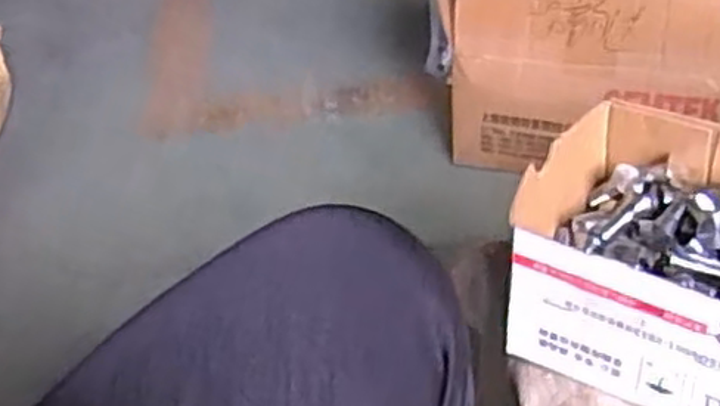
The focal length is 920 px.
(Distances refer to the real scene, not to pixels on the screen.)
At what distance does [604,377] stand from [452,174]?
792 mm

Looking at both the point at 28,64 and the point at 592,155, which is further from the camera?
the point at 28,64

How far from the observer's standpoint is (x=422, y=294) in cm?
40.6

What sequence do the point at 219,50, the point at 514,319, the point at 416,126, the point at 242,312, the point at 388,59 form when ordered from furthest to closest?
1. the point at 219,50
2. the point at 388,59
3. the point at 416,126
4. the point at 514,319
5. the point at 242,312

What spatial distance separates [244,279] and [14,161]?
3.319ft

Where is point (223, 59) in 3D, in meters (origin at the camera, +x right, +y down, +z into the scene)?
(-0.247, -0.260, 1.649)

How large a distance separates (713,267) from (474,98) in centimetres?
68.6

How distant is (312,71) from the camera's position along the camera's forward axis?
163.7cm

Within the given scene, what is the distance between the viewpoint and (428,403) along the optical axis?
15.69 inches

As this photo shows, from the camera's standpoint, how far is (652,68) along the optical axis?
3.455 ft

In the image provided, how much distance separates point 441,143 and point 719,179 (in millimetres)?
761

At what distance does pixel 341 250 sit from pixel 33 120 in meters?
1.130

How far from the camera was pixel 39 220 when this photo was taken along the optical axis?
117.2 cm

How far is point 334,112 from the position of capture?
1383 millimetres

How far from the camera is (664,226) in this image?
0.507 m

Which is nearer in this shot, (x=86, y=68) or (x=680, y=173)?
(x=680, y=173)

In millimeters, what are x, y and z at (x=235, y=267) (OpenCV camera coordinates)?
(-56, 29, 413)

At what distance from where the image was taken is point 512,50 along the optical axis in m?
1.095

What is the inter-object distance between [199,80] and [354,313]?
122.3 centimetres

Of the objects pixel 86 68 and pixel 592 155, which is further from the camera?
pixel 86 68

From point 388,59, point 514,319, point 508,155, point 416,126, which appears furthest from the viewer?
point 388,59

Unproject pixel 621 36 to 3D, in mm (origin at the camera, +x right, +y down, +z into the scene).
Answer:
(301, -192, 1041)

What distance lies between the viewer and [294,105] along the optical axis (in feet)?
4.675
